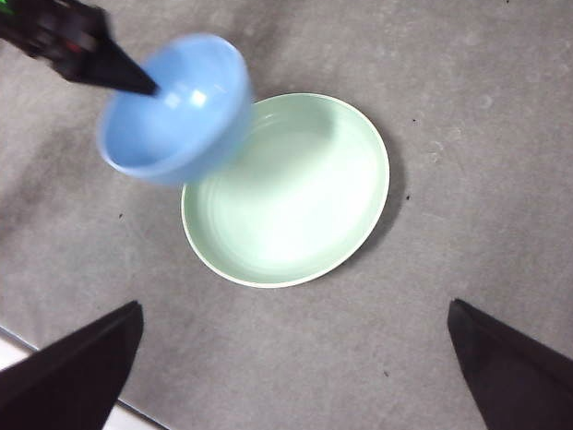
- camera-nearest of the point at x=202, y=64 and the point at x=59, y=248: point at x=202, y=64
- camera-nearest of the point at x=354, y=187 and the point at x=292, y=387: point at x=292, y=387
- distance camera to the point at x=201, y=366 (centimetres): 36.0
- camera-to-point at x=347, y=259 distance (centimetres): 36.1
